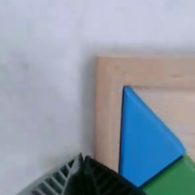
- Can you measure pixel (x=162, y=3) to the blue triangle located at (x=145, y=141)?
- ~48 mm
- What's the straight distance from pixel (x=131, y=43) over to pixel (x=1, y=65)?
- ~47 mm
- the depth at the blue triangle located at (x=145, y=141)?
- ~109 mm
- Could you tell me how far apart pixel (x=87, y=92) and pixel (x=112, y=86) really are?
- ~10 mm
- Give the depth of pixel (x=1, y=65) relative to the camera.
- ~108 mm
